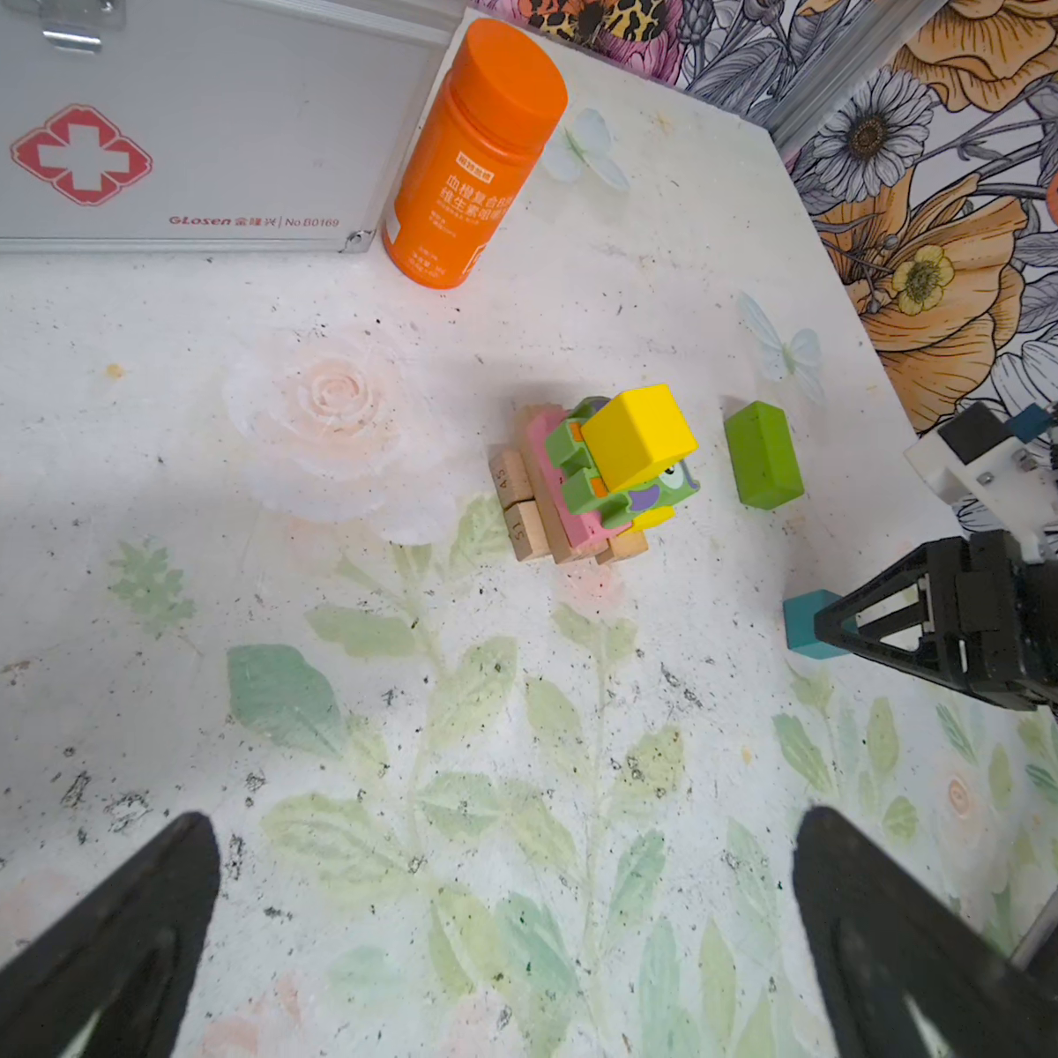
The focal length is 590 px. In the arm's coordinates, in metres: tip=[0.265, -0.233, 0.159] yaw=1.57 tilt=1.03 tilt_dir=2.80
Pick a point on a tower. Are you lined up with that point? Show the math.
Tower: pixel (600, 477)
Spot straight below the gripper: (303, 847)
Gap right in the image ≈ 0.092 m
Gap up in the image ≈ 0.131 m
Image right, in the arm's axes = (cos(yaw), sin(yaw)) = (cos(1.57), sin(1.57)) = (0.001, 1.000)
Image up, in the arm's axes = (-sin(yaw), cos(yaw)) = (-1.000, 0.001)
Move = gap right * image right + gap up * image up = 0.092 * (0.001, 1.000) + 0.131 * (-1.000, 0.001) = (-0.131, 0.092) m
Goal = tip + move = (0.265, -0.233) + (-0.131, 0.092) = (0.134, -0.141) m
Distance to move = sqrt((-0.131)^2 + 0.092^2) = 0.160 m
Lined up (within 0.02 m)? 0.160 >= 0.02, so no
